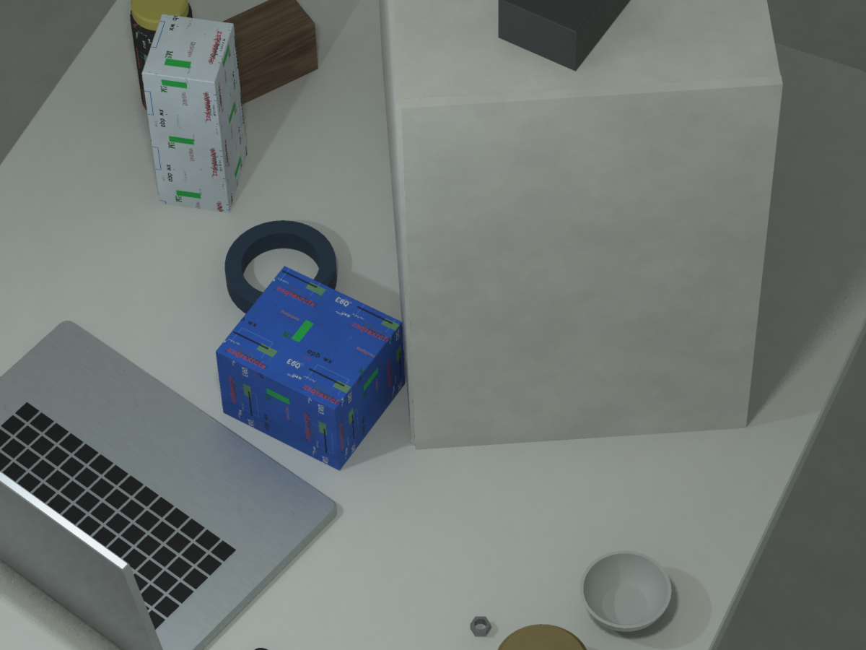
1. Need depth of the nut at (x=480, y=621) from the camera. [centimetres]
276 centimeters
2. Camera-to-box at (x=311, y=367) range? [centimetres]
281 centimeters
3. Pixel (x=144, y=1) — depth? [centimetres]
302 centimeters
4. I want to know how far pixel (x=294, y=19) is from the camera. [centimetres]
311 centimeters
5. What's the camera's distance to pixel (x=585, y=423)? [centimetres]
286 centimeters
